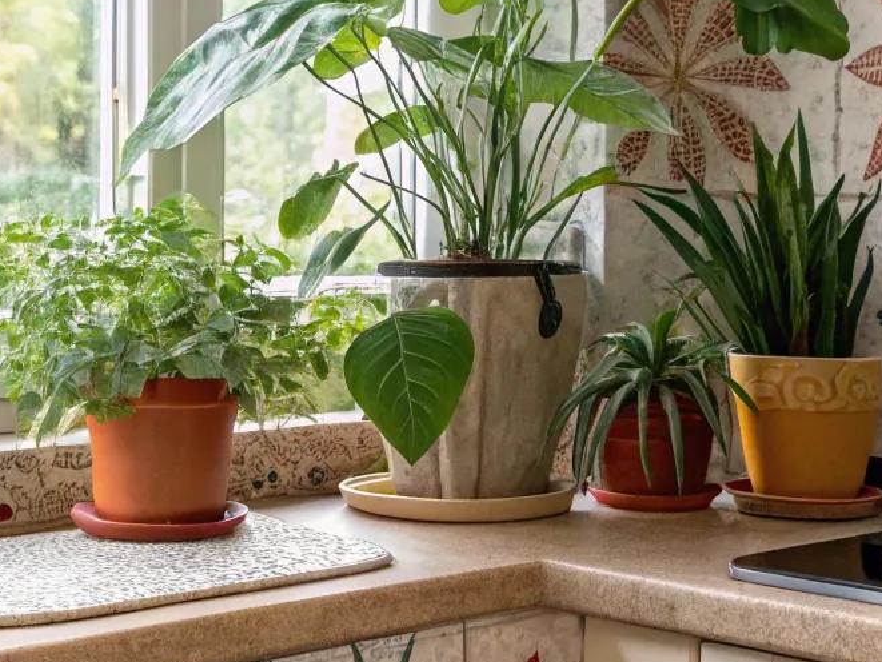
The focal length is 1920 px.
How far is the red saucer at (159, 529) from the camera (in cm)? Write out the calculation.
Endpoints: (72, 523), (244, 523)
Real size ≈ 14.7 cm
Apparent size = 244 − 72 = 172 px
Distance from the camera = focal length × real size / apparent size = 1920 × 14.7 / 172 = 164.1 cm
